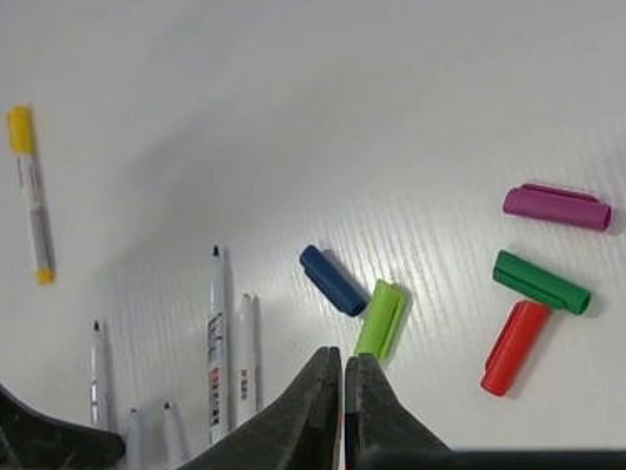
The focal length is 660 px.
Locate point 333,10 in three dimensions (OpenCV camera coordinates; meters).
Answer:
(0.012, -0.117, 0.354)

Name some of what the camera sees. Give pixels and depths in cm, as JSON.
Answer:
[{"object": "yellow-capped pen", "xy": [30, 193], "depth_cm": 48.0}, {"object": "blue cap", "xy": [333, 281], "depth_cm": 31.2}]

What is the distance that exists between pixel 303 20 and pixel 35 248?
24.2 centimetres

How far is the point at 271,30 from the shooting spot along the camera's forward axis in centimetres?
37.9

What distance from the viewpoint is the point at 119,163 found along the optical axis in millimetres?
437

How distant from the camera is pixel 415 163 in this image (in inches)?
12.11

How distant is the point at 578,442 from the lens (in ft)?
0.791

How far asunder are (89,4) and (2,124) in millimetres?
119

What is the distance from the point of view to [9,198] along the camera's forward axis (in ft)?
1.664

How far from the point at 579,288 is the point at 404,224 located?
88mm

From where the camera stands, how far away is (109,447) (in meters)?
0.374

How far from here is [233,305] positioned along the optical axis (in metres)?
0.357

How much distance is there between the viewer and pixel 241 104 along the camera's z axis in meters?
0.382

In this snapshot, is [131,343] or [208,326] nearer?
[208,326]

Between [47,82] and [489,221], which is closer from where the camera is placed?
[489,221]

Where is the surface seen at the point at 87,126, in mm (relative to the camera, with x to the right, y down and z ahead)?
(-151, -73, 464)

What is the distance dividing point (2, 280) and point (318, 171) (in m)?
0.281

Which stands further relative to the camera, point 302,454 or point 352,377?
point 352,377
